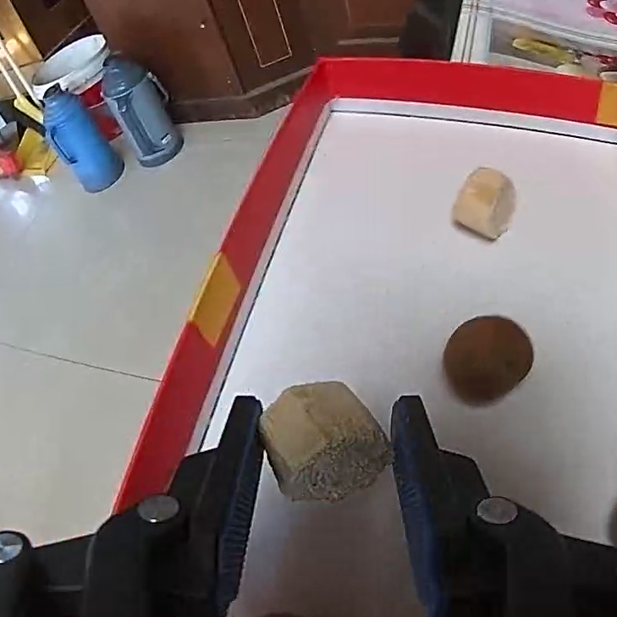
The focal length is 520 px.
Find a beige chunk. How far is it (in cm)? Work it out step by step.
Pixel: (326, 453)
Edge pixels: (269, 462), (375, 418)
Size in the image = sqrt((375 - 269)**2 + (462 - 418)**2) = 115 px
Physical size ~ 2.4 cm
Distance = focal length * physical size / size in the image = 520 * 2.4 / 115 = 10.9 cm
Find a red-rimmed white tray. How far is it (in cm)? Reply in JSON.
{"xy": [245, 267], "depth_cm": 17.4}
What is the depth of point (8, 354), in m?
1.22
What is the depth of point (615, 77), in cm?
24.6
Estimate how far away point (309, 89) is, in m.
0.21
